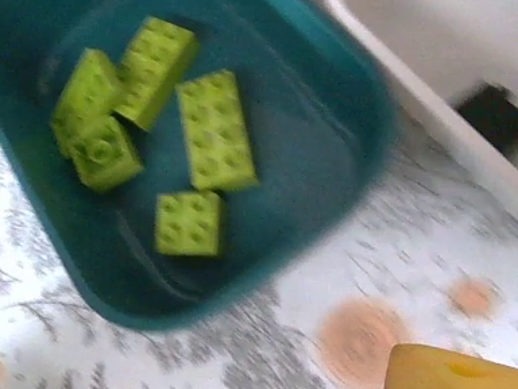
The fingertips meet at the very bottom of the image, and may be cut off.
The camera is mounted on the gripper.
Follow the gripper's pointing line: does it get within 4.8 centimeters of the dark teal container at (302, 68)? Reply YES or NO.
NO.
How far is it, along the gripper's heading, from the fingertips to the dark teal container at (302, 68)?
217 millimeters.
